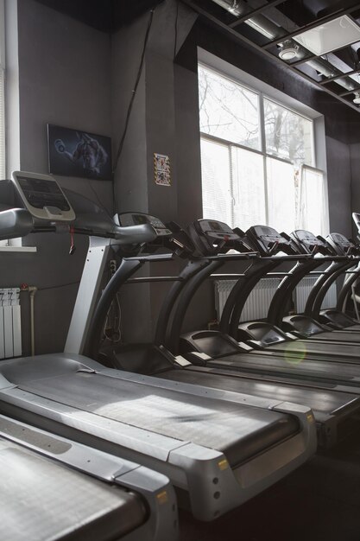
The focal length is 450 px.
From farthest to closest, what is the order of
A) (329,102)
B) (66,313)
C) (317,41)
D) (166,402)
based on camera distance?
(329,102) → (317,41) → (66,313) → (166,402)

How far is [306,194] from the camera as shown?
7.29 meters

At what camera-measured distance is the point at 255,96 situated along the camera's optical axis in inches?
256

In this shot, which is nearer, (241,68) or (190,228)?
(190,228)

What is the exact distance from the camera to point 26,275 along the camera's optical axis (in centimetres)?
373

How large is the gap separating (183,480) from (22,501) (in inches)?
20.0

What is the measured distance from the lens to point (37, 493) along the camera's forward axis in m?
1.27

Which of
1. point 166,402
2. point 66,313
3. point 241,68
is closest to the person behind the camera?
point 166,402

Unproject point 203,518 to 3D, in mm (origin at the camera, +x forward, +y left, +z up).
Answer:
(1423, -74, -790)

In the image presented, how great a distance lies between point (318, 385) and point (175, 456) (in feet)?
5.68

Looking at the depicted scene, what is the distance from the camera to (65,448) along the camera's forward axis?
160cm

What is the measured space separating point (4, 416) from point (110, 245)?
52.3 inches

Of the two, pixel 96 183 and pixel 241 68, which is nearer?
pixel 96 183

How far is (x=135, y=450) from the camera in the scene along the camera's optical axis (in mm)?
1660

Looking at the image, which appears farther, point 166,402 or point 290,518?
point 166,402

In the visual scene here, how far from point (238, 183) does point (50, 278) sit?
121 inches

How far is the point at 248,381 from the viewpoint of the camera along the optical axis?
3.03m

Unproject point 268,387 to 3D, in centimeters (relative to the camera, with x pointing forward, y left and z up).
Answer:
(284, -56, -74)

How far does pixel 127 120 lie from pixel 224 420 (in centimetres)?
343

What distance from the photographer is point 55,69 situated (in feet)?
13.5

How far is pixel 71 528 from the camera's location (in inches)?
43.3

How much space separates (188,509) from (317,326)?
4.06 meters

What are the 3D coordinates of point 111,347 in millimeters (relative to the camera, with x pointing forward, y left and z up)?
(3365, 514, -582)
